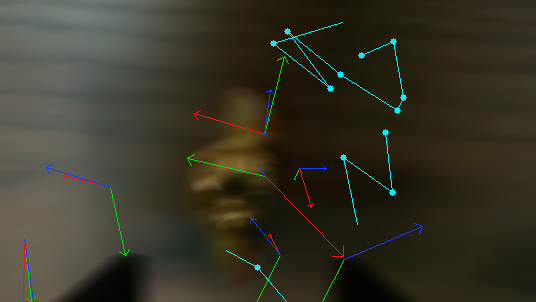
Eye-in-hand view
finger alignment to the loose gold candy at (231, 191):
left by 0.00 metres / up by 0.02 metres
